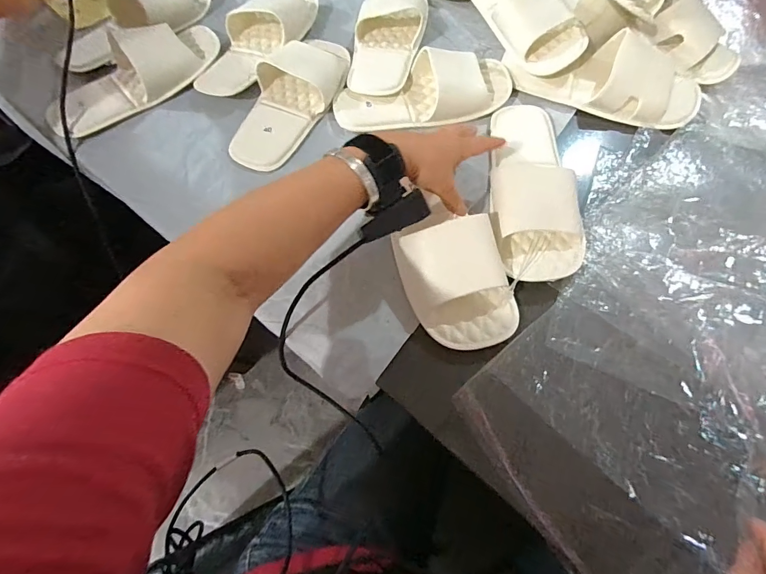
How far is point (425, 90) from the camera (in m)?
0.49
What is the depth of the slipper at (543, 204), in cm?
47.3
